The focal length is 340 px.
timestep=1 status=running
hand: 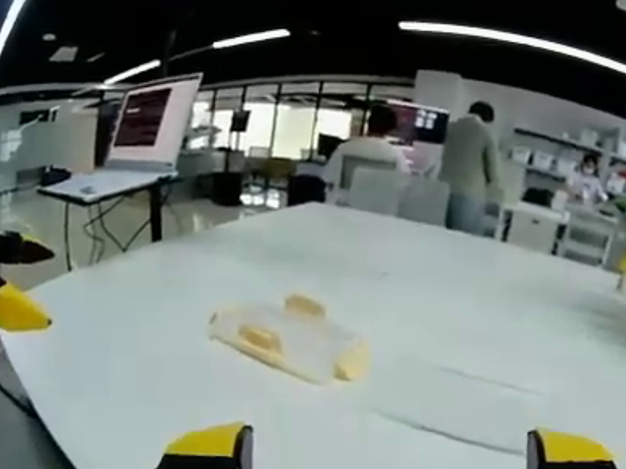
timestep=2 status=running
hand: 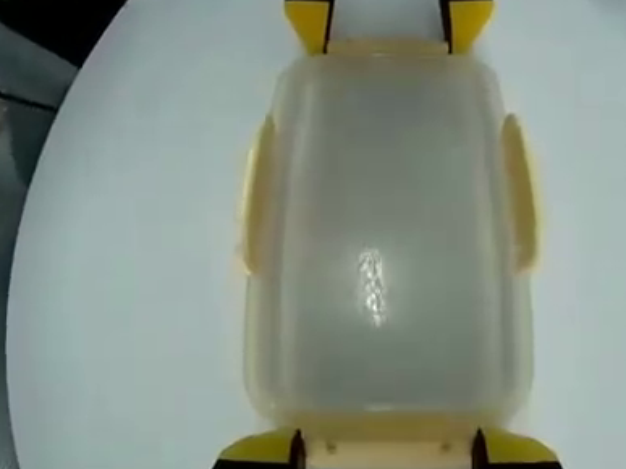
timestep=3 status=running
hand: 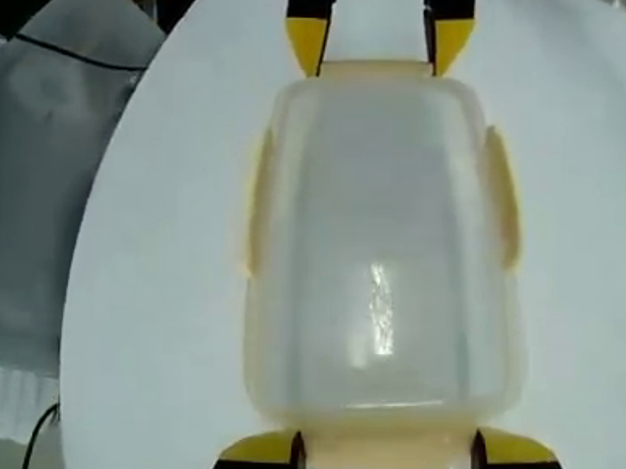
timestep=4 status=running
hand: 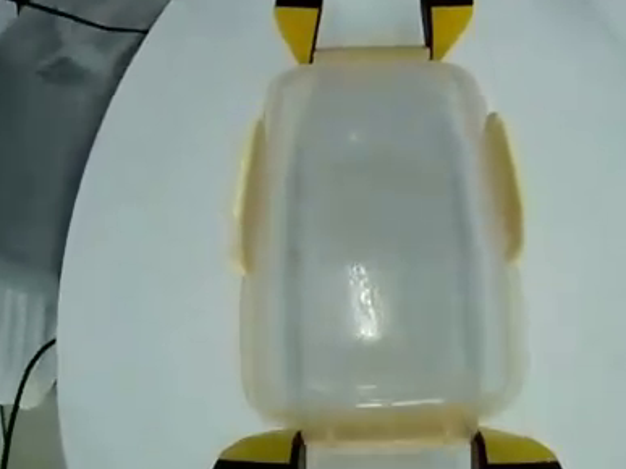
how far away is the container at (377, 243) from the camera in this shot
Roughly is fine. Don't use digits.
eighteen centimetres
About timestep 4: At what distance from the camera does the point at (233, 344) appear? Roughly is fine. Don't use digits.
nineteen centimetres
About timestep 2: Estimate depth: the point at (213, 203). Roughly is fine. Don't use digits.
sixteen centimetres
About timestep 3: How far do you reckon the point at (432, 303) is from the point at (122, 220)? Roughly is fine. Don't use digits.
twenty-five centimetres
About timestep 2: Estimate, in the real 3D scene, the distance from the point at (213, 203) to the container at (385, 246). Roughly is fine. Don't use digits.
eight centimetres
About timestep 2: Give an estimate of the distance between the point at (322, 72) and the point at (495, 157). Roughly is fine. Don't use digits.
nine centimetres
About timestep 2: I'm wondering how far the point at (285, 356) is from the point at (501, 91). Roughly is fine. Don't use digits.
sixteen centimetres
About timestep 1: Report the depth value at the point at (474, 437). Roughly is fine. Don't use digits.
twenty-four centimetres
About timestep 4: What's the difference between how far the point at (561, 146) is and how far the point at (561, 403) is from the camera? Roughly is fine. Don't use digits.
six centimetres
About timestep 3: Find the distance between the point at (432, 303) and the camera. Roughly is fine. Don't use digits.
sixteen centimetres
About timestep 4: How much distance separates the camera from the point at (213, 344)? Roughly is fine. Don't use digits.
nineteen centimetres
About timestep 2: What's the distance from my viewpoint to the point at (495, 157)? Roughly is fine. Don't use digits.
thirteen centimetres
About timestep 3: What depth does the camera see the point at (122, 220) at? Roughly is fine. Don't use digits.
twenty-seven centimetres
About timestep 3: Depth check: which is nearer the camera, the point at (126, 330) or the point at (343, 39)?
the point at (126, 330)
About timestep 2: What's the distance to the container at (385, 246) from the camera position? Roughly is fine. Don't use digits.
thirteen centimetres
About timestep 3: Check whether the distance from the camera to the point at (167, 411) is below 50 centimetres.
yep
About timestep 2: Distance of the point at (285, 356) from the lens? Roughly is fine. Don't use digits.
twelve centimetres
